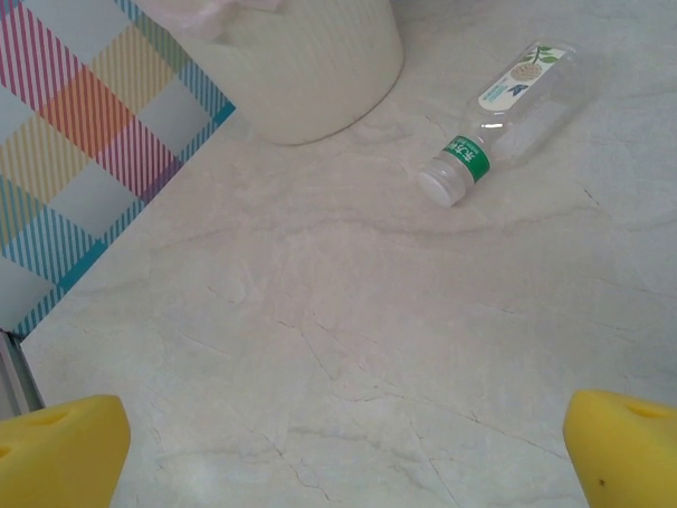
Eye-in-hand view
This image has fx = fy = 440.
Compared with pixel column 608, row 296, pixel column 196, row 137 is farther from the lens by 41.9 centimetres.
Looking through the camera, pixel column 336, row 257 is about 41.3 centimetres away.
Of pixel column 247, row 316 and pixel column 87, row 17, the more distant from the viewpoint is pixel column 87, row 17.
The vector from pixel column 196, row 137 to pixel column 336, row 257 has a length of 42.2 centimetres.
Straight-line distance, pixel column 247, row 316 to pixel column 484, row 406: 23.1 centimetres.
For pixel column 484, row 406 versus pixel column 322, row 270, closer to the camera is pixel column 484, row 406.
